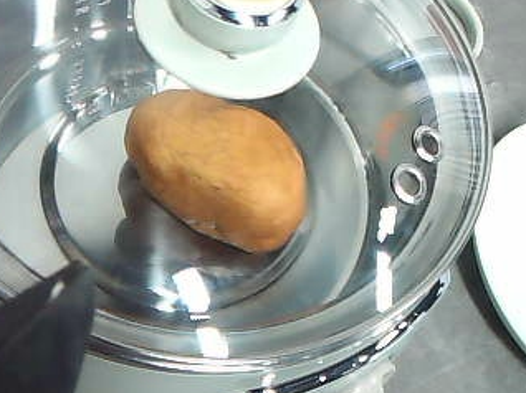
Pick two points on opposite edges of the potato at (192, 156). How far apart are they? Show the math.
Real span ≈ 8.9 cm
Opposite edges: (126, 130), (305, 202)
Apparent span = √((305 − 126)² + (202 − 130)²) = 193 px
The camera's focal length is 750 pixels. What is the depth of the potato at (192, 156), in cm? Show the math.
Depth = focal length × real span ÷ apparent span = 750 × 8.9 ÷ 193 = 34.6 cm
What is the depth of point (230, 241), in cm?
34.9
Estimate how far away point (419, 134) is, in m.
0.354
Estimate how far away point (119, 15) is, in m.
0.389
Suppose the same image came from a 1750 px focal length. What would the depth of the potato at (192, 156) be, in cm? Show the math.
Depth = focal length × real span ÷ apparent span = 1750 × 8.9 ÷ 193 = 80.7 cm
